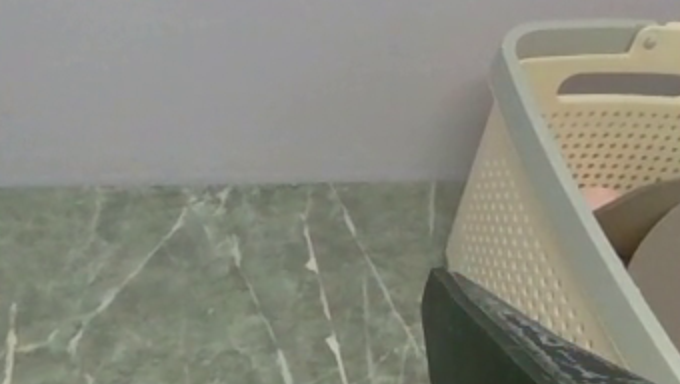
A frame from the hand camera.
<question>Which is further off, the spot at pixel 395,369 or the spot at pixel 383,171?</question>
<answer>Farther: the spot at pixel 383,171</answer>
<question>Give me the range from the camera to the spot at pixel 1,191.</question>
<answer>I'd say 65.6cm.</answer>
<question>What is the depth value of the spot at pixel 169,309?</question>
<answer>Somewhere near 60.7cm.</answer>
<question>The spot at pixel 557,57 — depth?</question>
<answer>Approximately 61.0cm.</answer>
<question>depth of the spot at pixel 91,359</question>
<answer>I'd estimate 56.3cm.</answer>
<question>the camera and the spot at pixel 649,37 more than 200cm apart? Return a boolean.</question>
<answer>false</answer>
